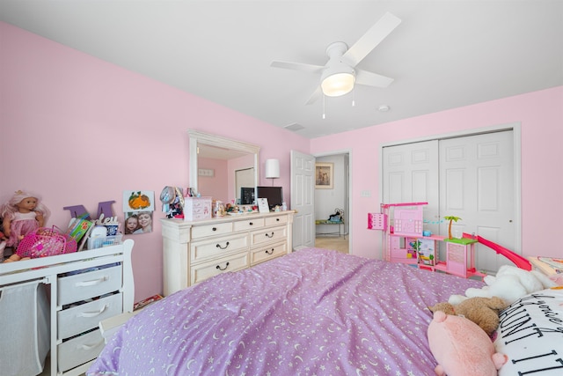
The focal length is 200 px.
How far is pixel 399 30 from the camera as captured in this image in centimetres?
147

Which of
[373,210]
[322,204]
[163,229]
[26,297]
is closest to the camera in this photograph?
[26,297]

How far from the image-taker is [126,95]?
1971 millimetres

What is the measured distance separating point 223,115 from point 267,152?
38.0 inches

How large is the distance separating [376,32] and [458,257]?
9.10 ft

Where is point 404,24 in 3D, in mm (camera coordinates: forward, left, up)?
(1413, -873, 1164)

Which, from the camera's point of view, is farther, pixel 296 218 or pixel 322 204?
pixel 322 204

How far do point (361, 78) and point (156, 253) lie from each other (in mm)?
2645

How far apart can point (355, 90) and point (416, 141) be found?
1601 mm

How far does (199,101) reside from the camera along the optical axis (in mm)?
2516

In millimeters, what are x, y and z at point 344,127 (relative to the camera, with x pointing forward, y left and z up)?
(3596, -1139, 1099)

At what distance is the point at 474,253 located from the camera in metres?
2.76

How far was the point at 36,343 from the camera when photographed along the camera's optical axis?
1262 millimetres

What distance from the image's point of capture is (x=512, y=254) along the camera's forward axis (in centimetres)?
169

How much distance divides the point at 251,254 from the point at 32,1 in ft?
8.77

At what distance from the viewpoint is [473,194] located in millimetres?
2861

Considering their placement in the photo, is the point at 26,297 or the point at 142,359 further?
the point at 26,297

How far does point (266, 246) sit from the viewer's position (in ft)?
8.91

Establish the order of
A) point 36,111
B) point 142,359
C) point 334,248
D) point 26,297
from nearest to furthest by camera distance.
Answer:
point 142,359, point 26,297, point 36,111, point 334,248

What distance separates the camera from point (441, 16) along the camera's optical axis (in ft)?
4.43

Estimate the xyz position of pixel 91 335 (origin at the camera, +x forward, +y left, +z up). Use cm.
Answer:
(145, 138, -108)

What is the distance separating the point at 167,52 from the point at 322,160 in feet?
15.4

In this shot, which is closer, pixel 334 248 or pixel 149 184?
pixel 149 184
